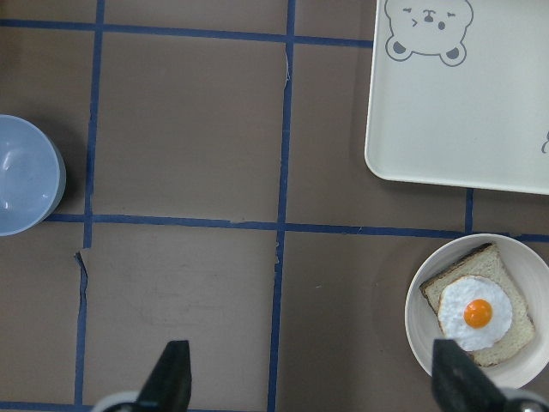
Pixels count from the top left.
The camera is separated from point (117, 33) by 497 mm.
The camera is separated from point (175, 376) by 126 mm.
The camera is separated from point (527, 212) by 512 mm.
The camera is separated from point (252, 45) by 502 mm.
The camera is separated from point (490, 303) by 480 mm.
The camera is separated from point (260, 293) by 499 mm.
